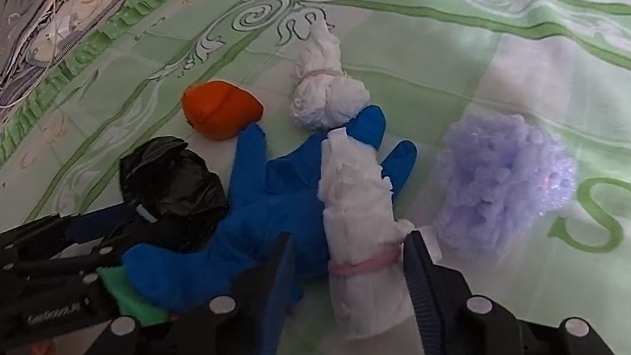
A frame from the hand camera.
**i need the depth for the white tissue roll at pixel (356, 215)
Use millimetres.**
about 118 mm

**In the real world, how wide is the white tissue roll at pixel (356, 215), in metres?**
about 0.028 m

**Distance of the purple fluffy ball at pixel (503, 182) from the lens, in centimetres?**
about 10.9 cm

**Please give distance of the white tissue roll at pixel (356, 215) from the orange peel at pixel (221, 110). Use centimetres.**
about 14.2 cm

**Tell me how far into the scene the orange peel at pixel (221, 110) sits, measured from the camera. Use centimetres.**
about 21.7 cm

